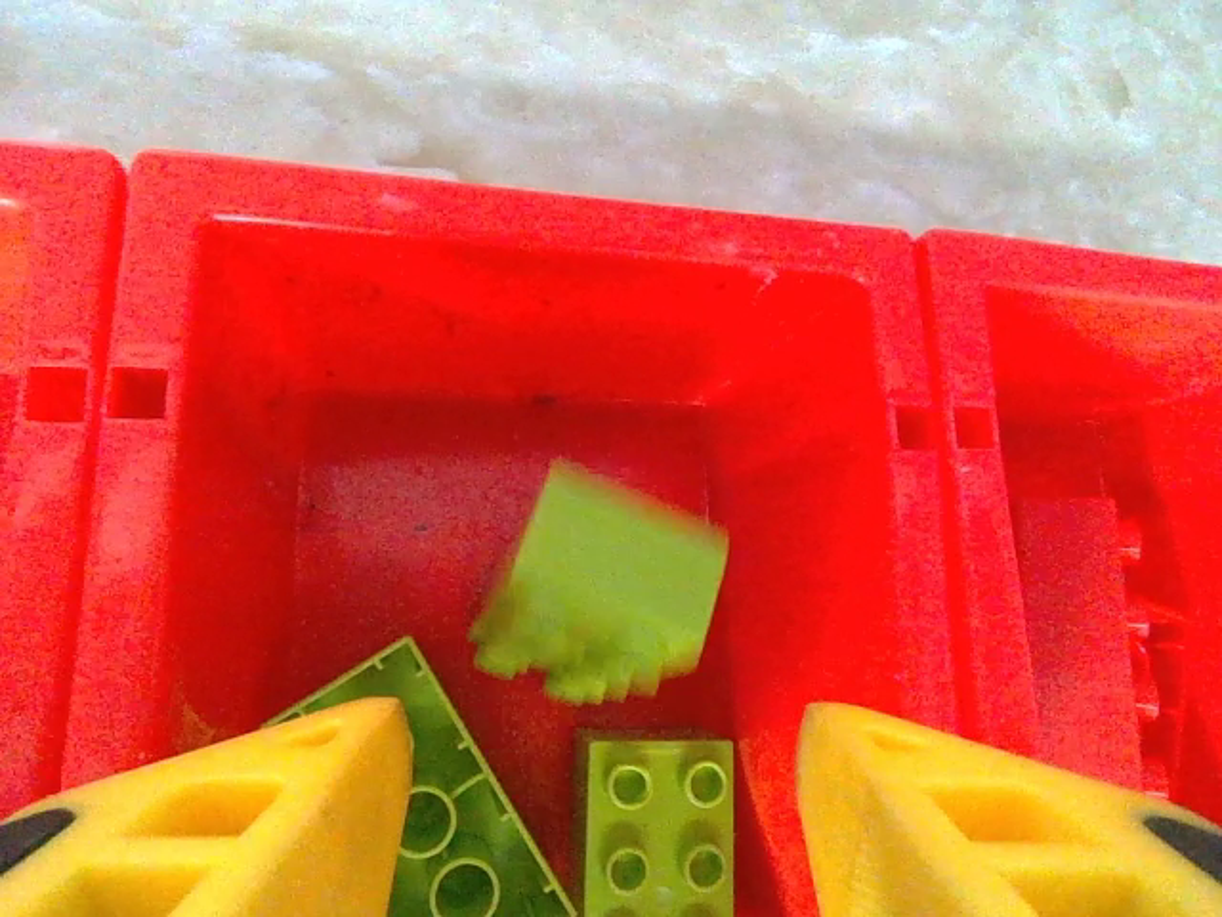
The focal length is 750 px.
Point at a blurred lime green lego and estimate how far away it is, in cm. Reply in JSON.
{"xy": [602, 583], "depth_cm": 11.8}
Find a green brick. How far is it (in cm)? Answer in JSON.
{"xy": [659, 824], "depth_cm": 15.2}
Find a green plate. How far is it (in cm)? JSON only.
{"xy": [430, 812], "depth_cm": 14.5}
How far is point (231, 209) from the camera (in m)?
0.10
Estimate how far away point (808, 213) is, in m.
0.21
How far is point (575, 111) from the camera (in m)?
0.21
